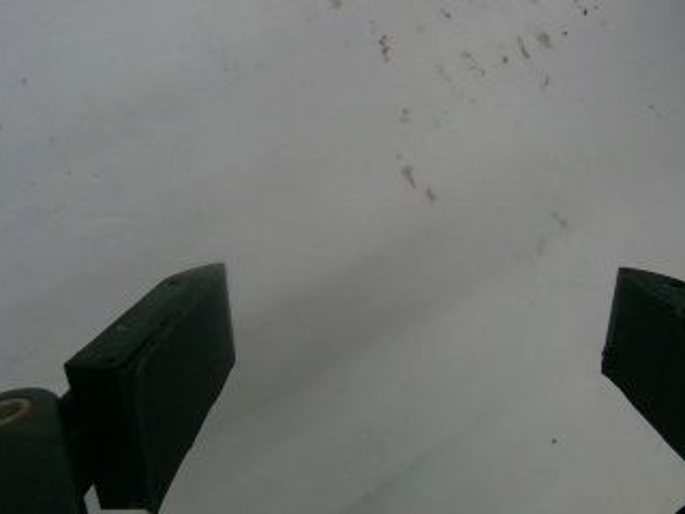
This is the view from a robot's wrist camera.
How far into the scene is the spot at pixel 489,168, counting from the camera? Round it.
About 16 cm
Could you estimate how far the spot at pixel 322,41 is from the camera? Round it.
About 15 cm
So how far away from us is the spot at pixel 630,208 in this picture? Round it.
About 17 cm
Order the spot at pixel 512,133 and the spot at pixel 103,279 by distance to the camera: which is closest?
The spot at pixel 103,279
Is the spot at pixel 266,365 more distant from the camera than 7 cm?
Yes
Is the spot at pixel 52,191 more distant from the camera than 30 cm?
No
